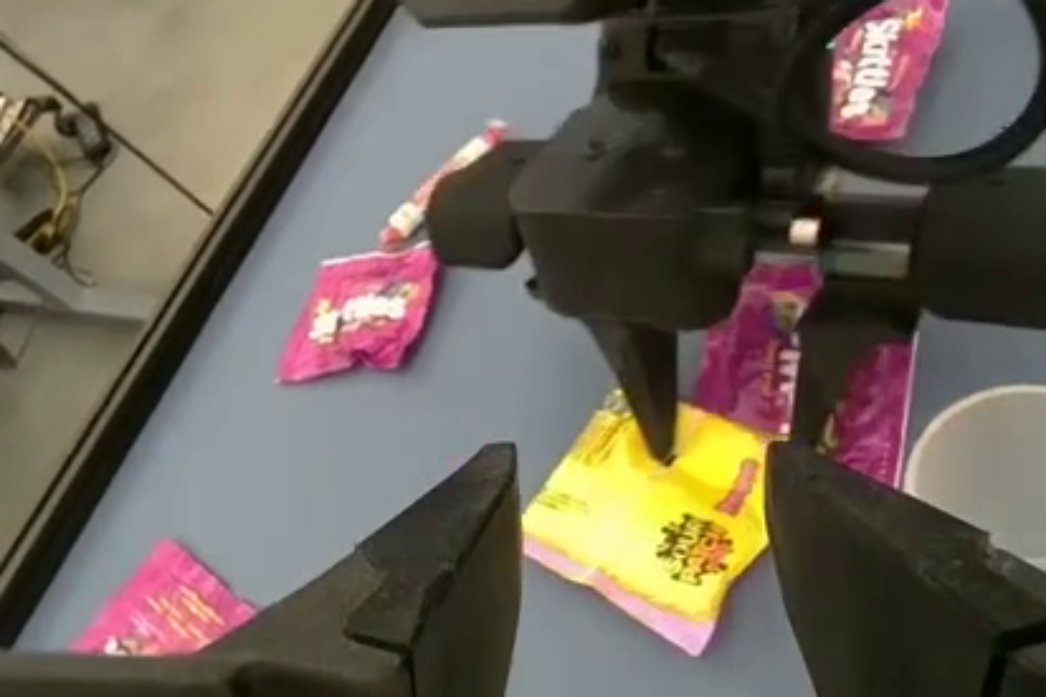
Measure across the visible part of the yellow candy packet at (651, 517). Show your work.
Physical span ≈ 7.1 cm
Opposite edges: (606, 594), (713, 416)
Span in pixels = √((713 − 606)² + (594 − 416)²) = 208 px
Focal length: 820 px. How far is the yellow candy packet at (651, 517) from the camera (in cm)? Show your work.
Distance = focal length × physical span ÷ span in pixels = 820 × 7.1 ÷ 208 = 28.0 cm
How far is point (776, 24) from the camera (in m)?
0.19
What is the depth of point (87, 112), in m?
2.65
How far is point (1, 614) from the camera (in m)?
0.37
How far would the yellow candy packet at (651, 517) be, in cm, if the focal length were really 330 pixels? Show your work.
Distance = focal length × physical span ÷ span in pixels = 330 × 7.1 ÷ 208 = 11.3 cm
